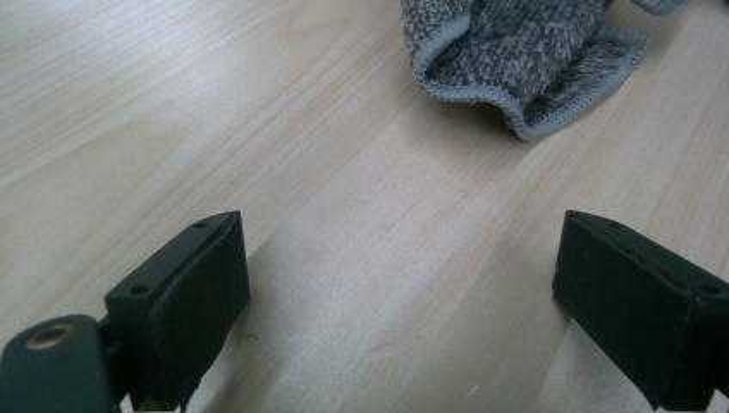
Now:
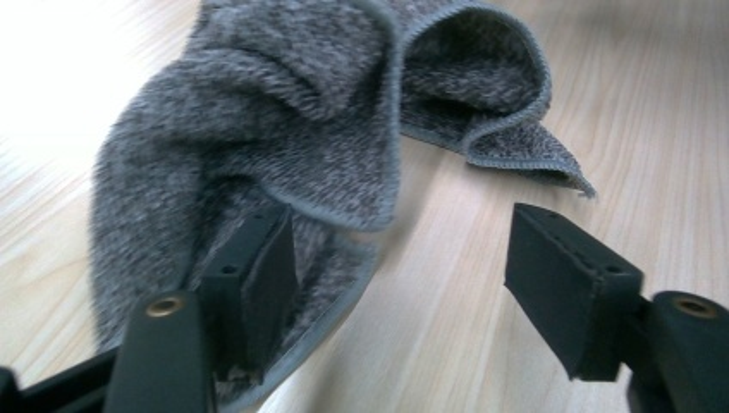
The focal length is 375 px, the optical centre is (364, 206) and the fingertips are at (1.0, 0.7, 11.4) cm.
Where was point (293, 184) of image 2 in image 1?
out of view
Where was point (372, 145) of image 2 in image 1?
out of view
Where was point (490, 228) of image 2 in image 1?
out of view
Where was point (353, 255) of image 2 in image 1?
[618, 45]
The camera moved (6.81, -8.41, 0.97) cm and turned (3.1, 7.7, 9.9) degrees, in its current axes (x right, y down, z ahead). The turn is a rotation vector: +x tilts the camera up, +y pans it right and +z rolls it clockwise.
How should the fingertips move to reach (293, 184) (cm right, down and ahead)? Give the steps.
Match in image 1: out of view, so can't triangulate
Depth ≈ 14.0 cm
Right of the camera = (x - centre x) × depth / focal length = (293 - 364) × 14.0 / 375 = -2.7 cm
Down from the camera = (y - centre y) × depth / focal length = (184 - 206) × 14.0 / 375 = -0.8 cm
From the fingertips = (right, down, depth) - fingertips = (-2.7, -0.8, 14.0) - (1.0, 0.7, 11.4) = (-3.7, -1.5, 2.6) cm
If I closed now, would that point be between the fingertips? no
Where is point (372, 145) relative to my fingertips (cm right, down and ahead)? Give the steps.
Match in image 1: out of view, so can't triangulate
Depth ≈ 13.4 cm
Right of the camera = (x - centre x) × depth / focal length = (372 - 364) × 13.4 / 375 = 0.3 cm
Down from the camera = (y - centre y) × depth / focal length = (145 - 206) × 13.4 / 375 = -2.2 cm
From the fingertips = (right, down, depth) - fingertips = (0.3, -2.2, 13.4) - (1.0, 0.7, 11.4) = (-0.7, -2.9, 2.0) cm
If I closed now, would that point be between the fingertips? no
